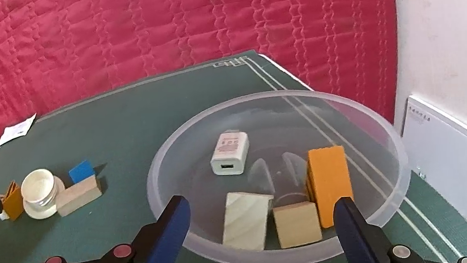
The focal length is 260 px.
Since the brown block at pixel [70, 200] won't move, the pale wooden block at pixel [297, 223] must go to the left in the image to meet it.
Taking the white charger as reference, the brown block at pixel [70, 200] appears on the left side in the photo.
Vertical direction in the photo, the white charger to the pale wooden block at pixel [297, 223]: down.
